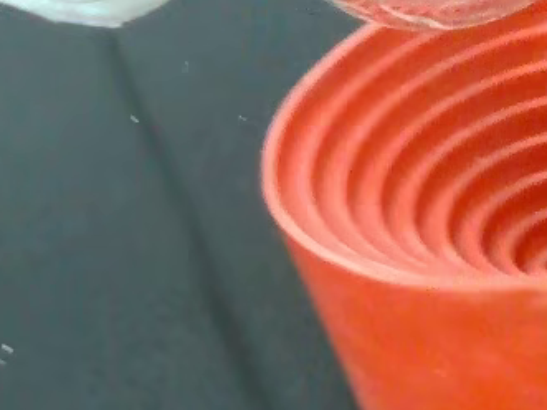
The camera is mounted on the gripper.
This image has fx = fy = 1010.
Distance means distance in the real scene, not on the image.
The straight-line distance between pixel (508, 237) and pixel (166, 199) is 105 mm.
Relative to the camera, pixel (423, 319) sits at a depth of 145 mm.
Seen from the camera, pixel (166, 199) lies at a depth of 278 mm.
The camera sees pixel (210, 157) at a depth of 286 mm.
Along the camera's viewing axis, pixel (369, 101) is 201 mm out.
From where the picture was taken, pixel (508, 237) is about 205 mm away.
